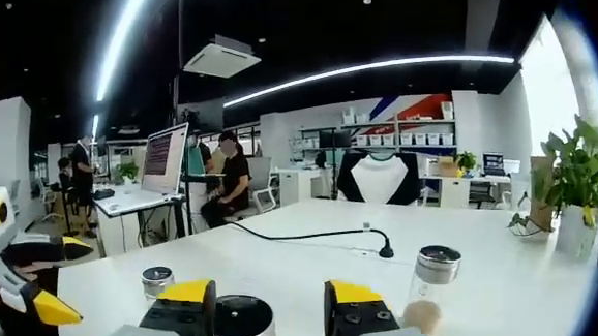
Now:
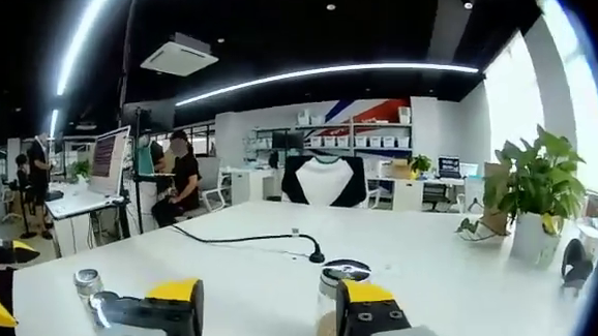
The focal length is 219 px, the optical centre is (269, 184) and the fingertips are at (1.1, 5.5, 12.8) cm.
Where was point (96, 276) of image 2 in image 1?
[170, 275]
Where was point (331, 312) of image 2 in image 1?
[429, 300]
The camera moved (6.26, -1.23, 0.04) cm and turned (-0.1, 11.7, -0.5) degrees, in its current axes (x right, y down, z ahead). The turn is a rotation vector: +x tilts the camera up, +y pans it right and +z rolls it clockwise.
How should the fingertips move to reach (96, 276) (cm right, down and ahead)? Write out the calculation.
Same point in image 1: (170, 275)
Lens distortion: too large to triangulate
Depth ~ 20.7 cm
Right of the camera ~ -23.5 cm
Down from the camera ~ 12.6 cm
Offset = (right, down, depth) - fingertips = (-23.5, 12.6, 20.7) - (1.1, 5.5, 12.8) = (-24.6, 7.1, 7.9) cm
If I closed now, would that point be between the fingertips? no
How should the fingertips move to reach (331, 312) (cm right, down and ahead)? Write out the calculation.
Same point in image 1: (429, 300)
Lens distortion: too large to triangulate
Depth ~ 19.1 cm
Right of the camera ~ 6.4 cm
Down from the camera ~ 13.3 cm
Offset = (right, down, depth) - fingertips = (6.4, 13.3, 19.1) - (1.1, 5.5, 12.8) = (5.3, 7.8, 6.3) cm
If I closed now, would that point be between the fingertips? no
